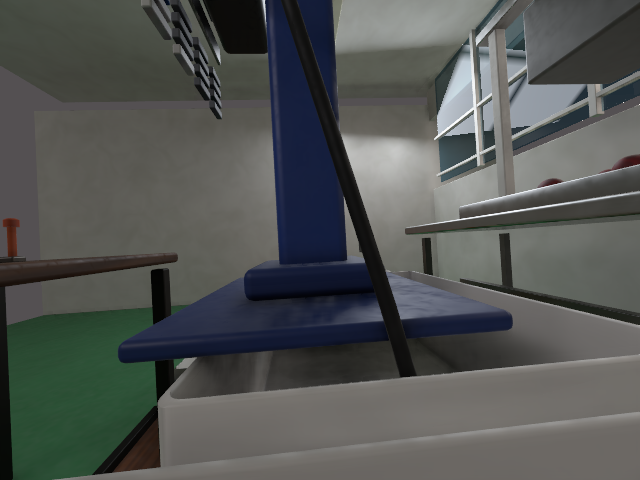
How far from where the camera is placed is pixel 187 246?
3916 mm

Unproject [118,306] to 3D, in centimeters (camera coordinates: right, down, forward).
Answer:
(-299.2, 98.7, 382.9)

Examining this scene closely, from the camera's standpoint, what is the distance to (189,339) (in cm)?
24.7

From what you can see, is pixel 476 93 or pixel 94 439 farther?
pixel 476 93

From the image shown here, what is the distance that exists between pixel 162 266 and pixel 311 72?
4368mm

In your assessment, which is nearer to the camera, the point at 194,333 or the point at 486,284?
the point at 194,333

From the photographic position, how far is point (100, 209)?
383.2 cm

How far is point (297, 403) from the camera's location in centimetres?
18.3

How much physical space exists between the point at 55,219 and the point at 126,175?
1.19 meters

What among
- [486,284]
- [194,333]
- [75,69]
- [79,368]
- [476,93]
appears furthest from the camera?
[75,69]

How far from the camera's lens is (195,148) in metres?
3.95

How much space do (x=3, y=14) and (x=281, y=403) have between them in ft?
14.89

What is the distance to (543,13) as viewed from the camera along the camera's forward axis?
1.43m

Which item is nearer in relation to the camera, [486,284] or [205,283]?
[486,284]

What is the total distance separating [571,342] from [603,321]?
0.05 m

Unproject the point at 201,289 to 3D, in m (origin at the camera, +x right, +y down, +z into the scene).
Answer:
(-1.802, 0.753, 3.921)

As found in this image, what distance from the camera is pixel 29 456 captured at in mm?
1081

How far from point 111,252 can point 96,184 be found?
40.76 inches

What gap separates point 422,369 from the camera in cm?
61.1

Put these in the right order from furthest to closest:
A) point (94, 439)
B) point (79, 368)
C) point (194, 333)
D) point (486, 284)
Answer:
point (79, 368)
point (486, 284)
point (94, 439)
point (194, 333)

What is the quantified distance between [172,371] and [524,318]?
1.14 meters

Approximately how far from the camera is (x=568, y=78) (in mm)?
1501

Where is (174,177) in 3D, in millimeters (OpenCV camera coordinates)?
(-2211, -950, 3918)
